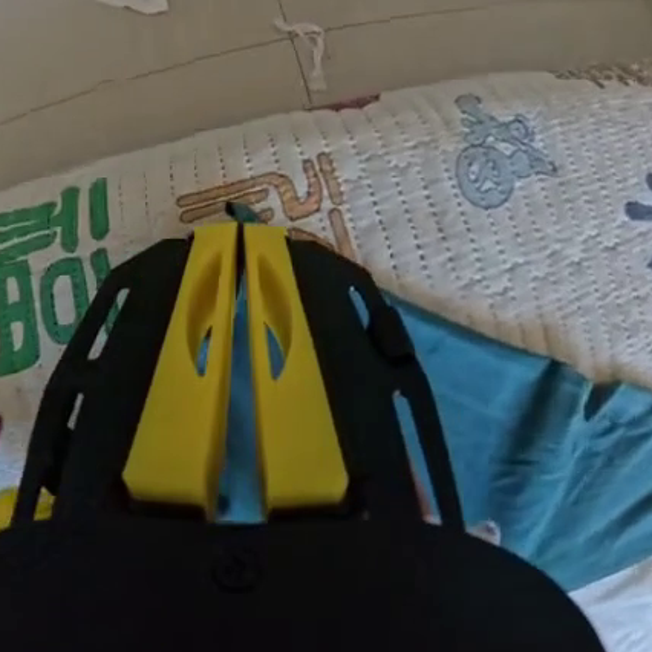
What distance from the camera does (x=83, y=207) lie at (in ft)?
0.608

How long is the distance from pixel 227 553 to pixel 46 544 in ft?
0.080

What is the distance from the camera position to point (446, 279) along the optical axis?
0.204m

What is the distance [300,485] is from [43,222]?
19.8cm

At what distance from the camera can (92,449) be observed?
6.3 cm

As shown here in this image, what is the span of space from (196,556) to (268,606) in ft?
0.036

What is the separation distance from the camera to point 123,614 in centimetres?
4.4

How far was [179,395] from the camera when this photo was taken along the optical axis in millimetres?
73

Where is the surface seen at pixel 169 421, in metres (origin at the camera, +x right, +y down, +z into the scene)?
(-0.026, 0.017, 0.070)

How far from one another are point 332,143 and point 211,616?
193 mm

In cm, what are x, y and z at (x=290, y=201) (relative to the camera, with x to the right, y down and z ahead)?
(-1.6, -5.7, 19.2)

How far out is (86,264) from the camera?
0.182 meters

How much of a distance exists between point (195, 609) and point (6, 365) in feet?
0.639

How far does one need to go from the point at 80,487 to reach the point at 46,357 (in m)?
0.156

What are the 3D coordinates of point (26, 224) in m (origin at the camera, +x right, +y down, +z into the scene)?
(-0.155, -0.048, 0.182)

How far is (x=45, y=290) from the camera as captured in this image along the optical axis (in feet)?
0.591

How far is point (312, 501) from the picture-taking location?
0.065m

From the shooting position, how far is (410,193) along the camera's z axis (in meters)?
0.198
